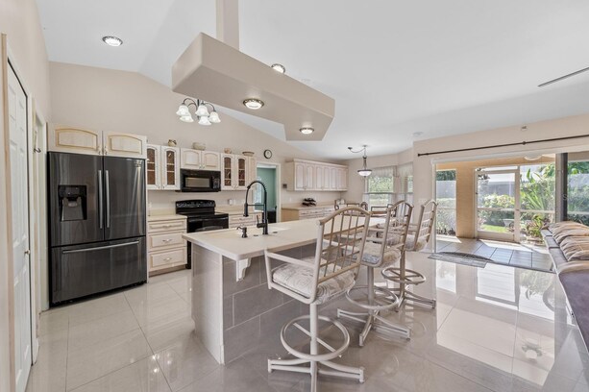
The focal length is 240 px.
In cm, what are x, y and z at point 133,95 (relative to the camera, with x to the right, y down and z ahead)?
(-263, -163, 387)

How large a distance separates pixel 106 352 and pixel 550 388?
321 cm

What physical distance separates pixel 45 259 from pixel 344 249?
320cm

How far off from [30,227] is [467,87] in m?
4.85

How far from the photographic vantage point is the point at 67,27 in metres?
2.67

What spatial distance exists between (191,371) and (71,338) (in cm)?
130

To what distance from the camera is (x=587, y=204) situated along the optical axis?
401 centimetres

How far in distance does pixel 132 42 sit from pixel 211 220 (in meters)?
2.71

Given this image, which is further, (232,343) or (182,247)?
(182,247)

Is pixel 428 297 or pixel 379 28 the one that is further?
pixel 428 297

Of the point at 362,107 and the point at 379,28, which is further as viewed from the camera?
the point at 362,107

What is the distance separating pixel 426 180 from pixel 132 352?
5580 millimetres

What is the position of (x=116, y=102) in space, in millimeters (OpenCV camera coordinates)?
(-2788, -1468, 3719)

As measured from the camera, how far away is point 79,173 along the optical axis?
9.08ft

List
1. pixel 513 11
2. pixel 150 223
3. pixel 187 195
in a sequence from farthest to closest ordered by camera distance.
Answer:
1. pixel 187 195
2. pixel 150 223
3. pixel 513 11

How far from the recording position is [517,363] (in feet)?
5.91

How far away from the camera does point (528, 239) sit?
5.63 meters

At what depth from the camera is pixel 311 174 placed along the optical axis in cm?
654

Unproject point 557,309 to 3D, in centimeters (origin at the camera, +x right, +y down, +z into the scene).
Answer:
(283, 123, 262)

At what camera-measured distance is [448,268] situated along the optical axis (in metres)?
4.03

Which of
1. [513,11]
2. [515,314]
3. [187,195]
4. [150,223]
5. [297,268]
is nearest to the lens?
[297,268]

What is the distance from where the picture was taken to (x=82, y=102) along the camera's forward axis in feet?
11.2

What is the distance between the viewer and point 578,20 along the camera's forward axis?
6.90ft
